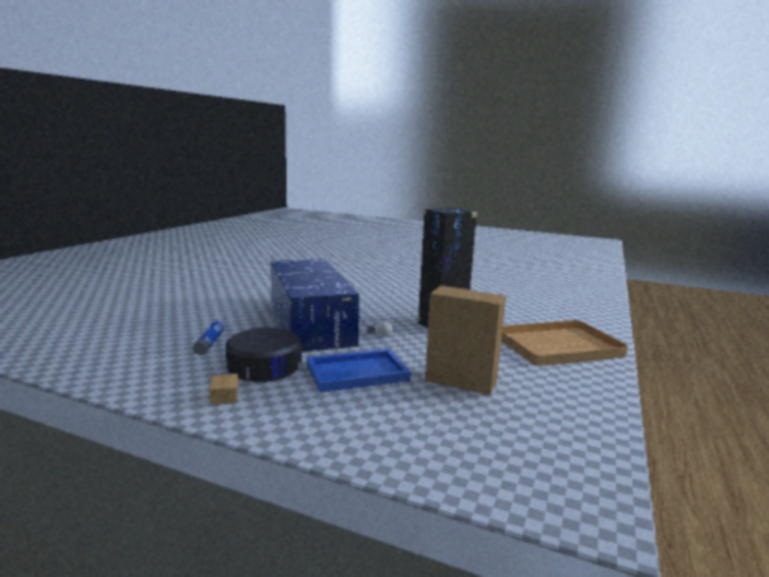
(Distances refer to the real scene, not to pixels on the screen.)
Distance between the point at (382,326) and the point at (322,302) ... 10 centimeters
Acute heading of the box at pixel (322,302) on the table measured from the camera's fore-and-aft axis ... 19°
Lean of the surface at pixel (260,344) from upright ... 90°
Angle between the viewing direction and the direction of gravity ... 74°
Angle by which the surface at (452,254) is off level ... 90°
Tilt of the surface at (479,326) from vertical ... 0°
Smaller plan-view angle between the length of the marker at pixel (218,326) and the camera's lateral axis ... 89°
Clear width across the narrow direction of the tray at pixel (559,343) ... 10 centimeters
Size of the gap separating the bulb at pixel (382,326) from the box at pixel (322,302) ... 2 centimeters
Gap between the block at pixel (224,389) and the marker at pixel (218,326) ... 10 centimeters
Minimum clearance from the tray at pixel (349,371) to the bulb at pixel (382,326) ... 6 centimeters
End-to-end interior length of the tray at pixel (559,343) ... 14 centimeters
